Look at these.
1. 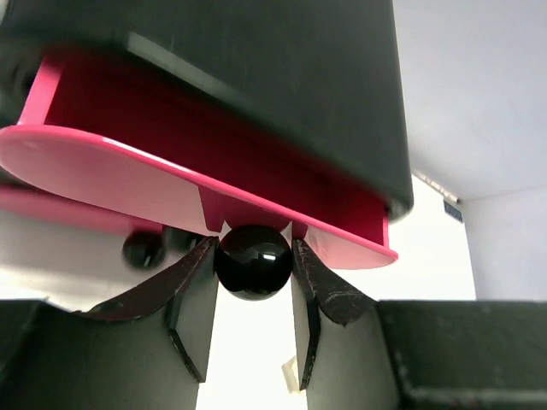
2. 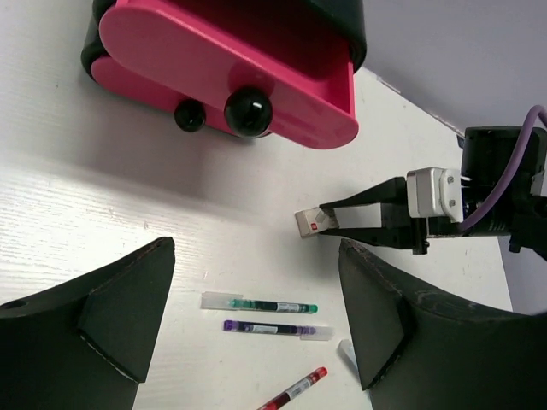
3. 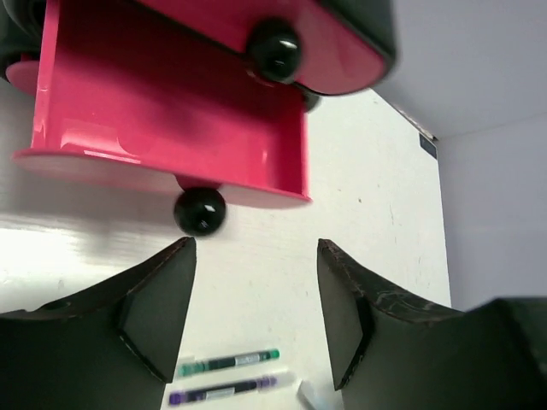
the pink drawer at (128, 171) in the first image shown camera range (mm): 99
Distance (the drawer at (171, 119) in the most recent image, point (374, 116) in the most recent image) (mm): 473
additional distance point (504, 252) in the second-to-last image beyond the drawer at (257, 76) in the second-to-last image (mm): 561
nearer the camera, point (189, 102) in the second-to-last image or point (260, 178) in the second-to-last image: point (189, 102) in the second-to-last image
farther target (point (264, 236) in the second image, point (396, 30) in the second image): point (396, 30) in the second image
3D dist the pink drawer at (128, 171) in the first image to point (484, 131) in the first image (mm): 607
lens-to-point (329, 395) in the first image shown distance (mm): 69
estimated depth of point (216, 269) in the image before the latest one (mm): 337
